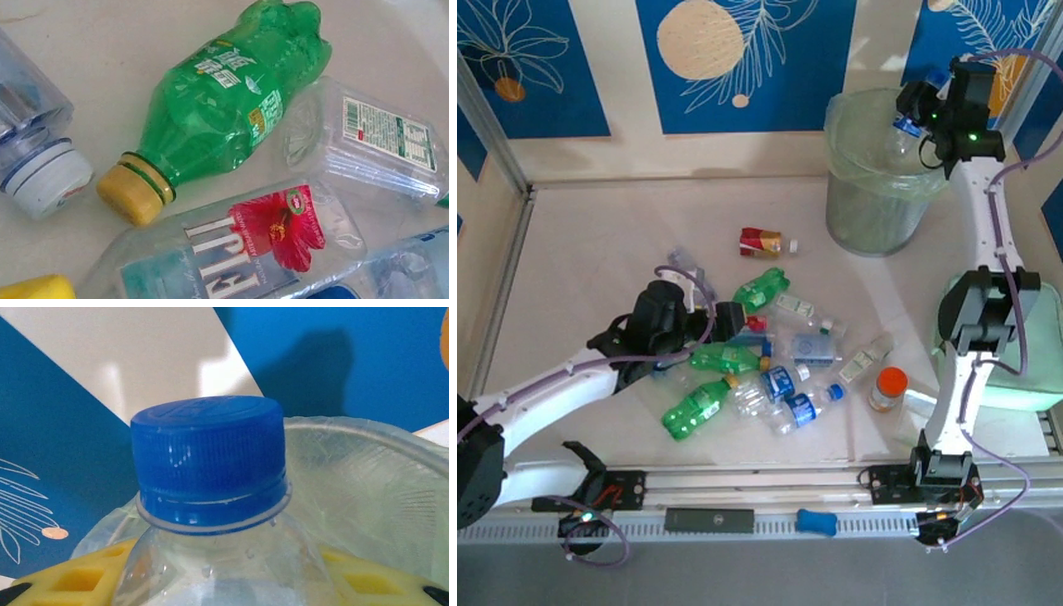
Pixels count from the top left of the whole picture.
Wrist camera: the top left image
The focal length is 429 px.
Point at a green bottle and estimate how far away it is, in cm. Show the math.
Location: (228, 100)
Edge pixels: (171, 69), (258, 145)
Size in pixels = √((258 - 171)² + (145 - 69)²) = 116 px
Physical size ≈ 5.8 cm
Distance from the camera = focal length · physical size / size in pixels = 429 · 5.8 / 116 = 21.4 cm
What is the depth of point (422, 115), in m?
0.37
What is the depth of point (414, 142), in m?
0.26
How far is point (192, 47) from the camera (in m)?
0.28
